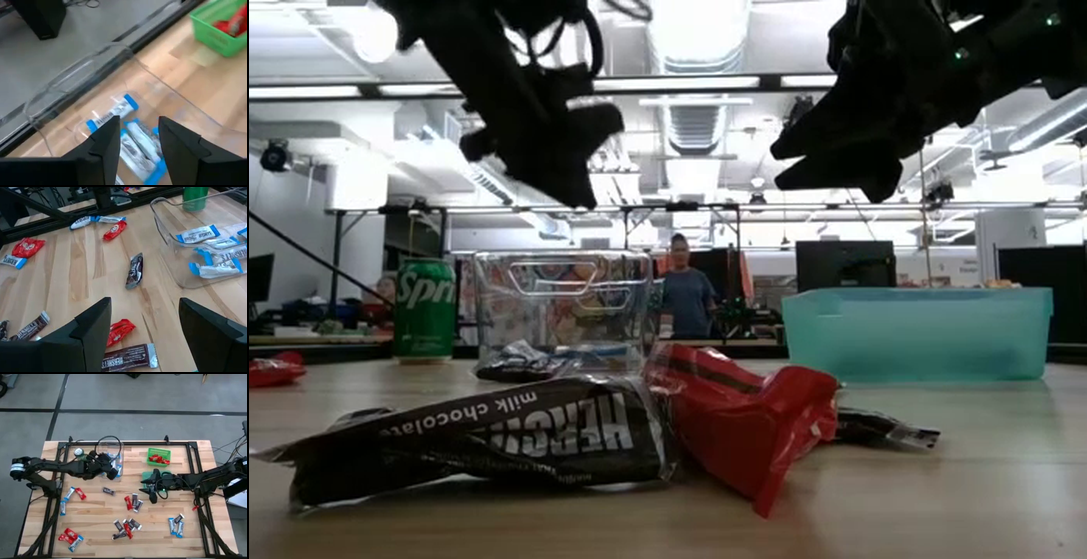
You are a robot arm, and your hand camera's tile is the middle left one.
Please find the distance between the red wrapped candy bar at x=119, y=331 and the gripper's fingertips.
Approx. 15.7 centimetres.

